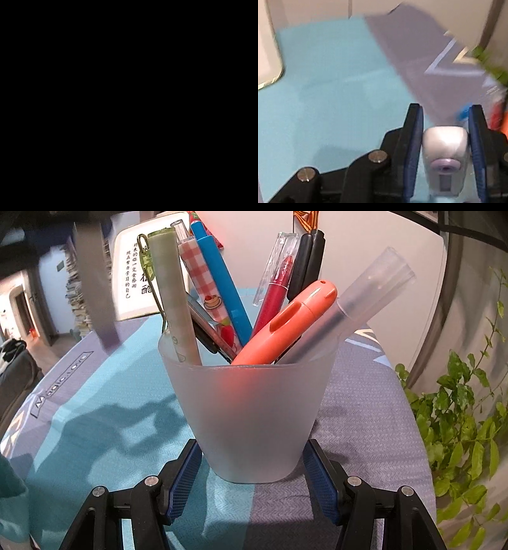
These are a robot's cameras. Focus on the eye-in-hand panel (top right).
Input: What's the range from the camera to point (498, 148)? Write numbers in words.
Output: Eighty-five millimetres
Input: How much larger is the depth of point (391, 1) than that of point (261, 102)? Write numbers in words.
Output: Three hundred fifty millimetres
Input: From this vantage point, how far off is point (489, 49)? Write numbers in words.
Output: Nine hundred ninety-nine millimetres
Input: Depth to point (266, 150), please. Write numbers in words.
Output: Two hundred ninety-two millimetres
